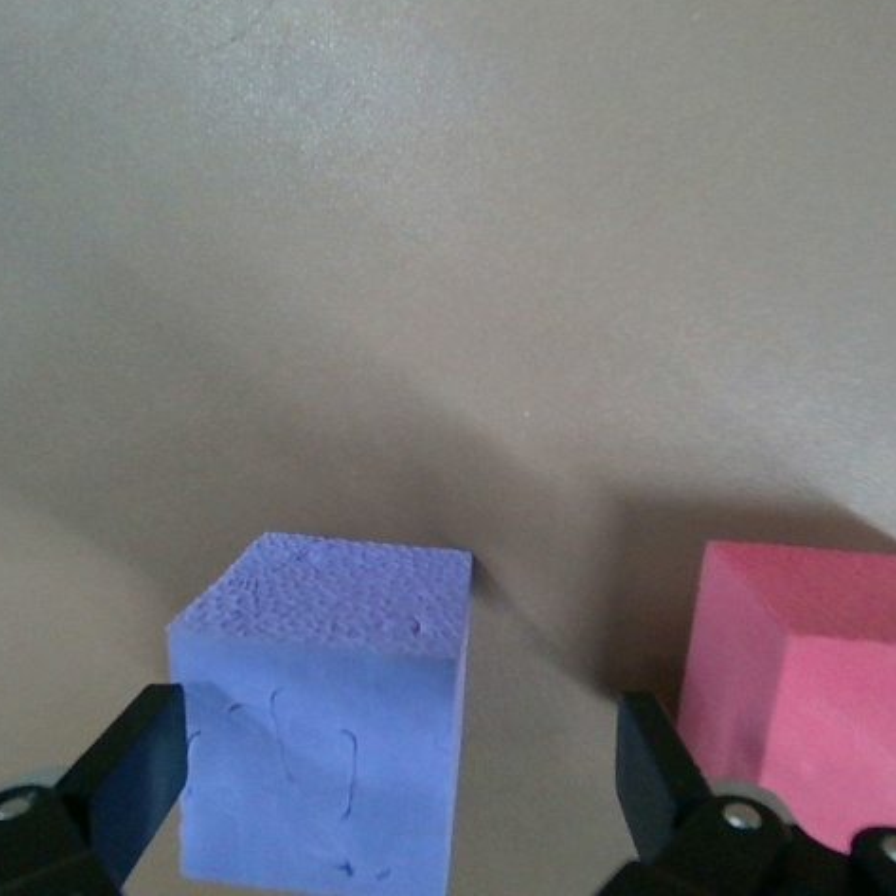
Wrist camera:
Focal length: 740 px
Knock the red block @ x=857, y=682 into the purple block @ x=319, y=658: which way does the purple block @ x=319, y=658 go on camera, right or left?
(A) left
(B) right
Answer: A
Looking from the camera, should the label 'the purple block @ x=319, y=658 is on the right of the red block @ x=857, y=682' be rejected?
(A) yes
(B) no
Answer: A
